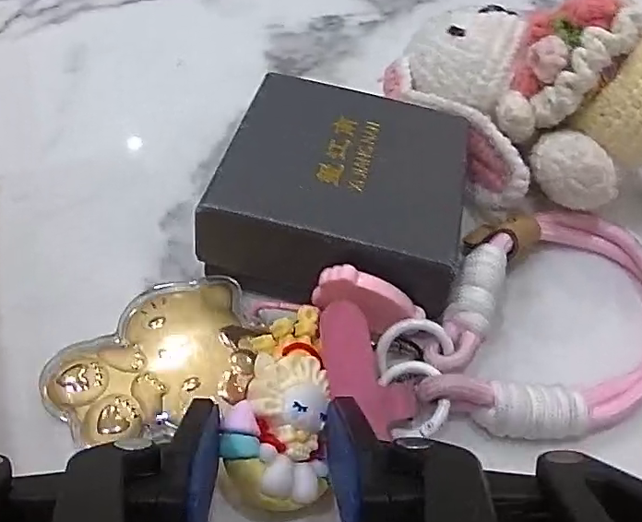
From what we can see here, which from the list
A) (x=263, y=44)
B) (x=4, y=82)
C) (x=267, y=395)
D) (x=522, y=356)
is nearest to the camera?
(x=267, y=395)

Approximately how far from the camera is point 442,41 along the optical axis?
249mm

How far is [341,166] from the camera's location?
0.676 feet

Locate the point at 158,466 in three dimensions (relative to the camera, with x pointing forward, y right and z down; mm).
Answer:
(108, -27, 34)

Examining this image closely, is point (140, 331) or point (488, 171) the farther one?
point (488, 171)

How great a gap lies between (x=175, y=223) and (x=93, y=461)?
143 millimetres

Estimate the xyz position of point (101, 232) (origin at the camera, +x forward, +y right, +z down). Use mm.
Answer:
(223, -74, -9)

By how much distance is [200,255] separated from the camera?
20.2 cm

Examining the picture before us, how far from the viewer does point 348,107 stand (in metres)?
0.226

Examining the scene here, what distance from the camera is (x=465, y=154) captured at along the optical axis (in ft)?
0.715

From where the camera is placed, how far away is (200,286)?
0.675 feet

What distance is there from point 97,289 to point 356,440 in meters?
0.122

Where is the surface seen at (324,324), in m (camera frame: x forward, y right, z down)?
(0.179, 0.001, 0.016)

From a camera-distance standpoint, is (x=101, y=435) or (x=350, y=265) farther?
(x=350, y=265)

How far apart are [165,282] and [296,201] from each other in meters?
0.051

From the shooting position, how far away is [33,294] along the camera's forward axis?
203 millimetres

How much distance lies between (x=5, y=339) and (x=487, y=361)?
5.79 inches

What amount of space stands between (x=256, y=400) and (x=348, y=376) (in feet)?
0.077

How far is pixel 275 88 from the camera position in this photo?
22.9 cm

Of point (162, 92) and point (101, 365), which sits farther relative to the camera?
point (162, 92)

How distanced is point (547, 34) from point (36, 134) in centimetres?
19.6

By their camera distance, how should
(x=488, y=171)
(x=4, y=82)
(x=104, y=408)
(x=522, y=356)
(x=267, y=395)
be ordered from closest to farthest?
(x=267, y=395)
(x=104, y=408)
(x=522, y=356)
(x=488, y=171)
(x=4, y=82)

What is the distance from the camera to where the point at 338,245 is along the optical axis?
18.7 cm
